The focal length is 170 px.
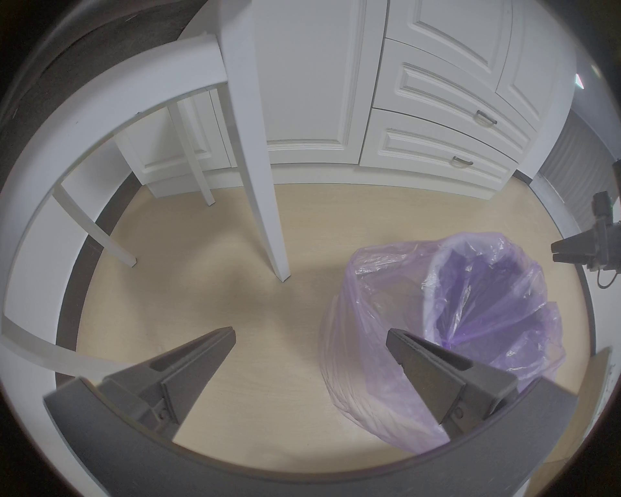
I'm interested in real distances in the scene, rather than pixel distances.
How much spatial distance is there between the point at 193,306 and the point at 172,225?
30.4cm

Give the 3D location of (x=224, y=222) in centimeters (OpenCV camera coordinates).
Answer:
(-25.3, -7.8, 45.9)

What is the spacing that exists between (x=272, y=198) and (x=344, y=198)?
1.261 feet

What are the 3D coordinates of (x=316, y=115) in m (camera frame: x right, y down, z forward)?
(0.016, -0.338, 0.354)

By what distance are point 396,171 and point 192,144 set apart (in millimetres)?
652

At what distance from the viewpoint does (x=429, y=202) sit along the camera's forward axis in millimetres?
536

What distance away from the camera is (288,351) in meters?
0.294

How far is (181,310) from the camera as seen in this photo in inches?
12.63

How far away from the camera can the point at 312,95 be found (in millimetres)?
312

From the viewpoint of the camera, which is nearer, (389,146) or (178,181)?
(389,146)

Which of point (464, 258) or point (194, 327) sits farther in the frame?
point (194, 327)

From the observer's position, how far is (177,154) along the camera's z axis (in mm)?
389

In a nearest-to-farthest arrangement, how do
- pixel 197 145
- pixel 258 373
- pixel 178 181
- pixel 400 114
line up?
1. pixel 258 373
2. pixel 400 114
3. pixel 197 145
4. pixel 178 181

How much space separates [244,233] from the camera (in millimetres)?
439

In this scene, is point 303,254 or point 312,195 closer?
point 303,254

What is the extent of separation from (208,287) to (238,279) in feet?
0.258

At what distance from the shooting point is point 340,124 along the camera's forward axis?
0.376 meters

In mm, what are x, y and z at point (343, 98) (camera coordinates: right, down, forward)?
(82, -364, 316)

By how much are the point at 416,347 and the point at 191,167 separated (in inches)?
21.72

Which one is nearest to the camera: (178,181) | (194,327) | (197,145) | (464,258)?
(464,258)

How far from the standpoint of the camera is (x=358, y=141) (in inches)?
16.40

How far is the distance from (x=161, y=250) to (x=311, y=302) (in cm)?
46.8

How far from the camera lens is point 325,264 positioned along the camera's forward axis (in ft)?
1.296
